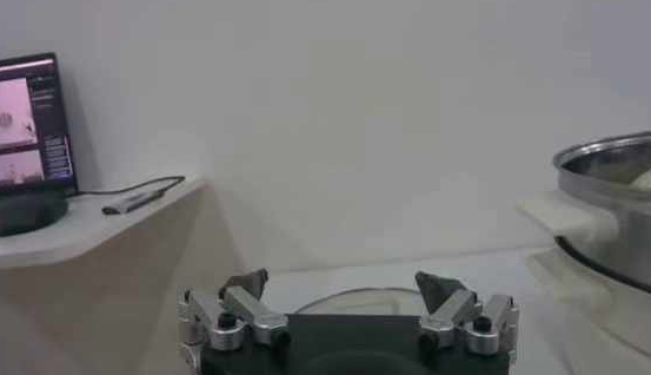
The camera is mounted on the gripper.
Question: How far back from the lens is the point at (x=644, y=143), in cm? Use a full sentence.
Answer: The depth of the point at (x=644, y=143) is 41.2cm.

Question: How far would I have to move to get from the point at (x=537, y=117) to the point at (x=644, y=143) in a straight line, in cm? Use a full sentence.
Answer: The 3D distance between the point at (x=537, y=117) and the point at (x=644, y=143) comes to 23.8cm.

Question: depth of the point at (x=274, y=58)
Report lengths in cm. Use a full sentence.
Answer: The point at (x=274, y=58) is at a depth of 65.9cm.

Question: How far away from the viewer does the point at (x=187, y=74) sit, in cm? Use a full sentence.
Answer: The point at (x=187, y=74) has a depth from the camera of 67.9cm.

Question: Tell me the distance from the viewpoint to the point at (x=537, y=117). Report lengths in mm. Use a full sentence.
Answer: The distance between the lens and the point at (x=537, y=117) is 640mm.

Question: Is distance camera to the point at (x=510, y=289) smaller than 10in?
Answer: Nope

